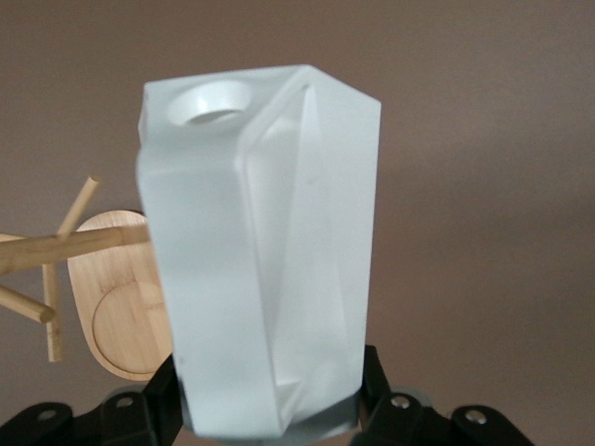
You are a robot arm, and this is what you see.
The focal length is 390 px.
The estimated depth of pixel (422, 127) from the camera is 50.0 centimetres.
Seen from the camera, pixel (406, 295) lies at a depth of 50.8 centimetres.
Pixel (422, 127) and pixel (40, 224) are 50.1 centimetres apart.
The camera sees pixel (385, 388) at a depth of 12.2 centimetres.
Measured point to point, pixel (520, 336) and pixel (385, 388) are 48.8 centimetres apart.
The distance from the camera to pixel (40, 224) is 48.8 centimetres.
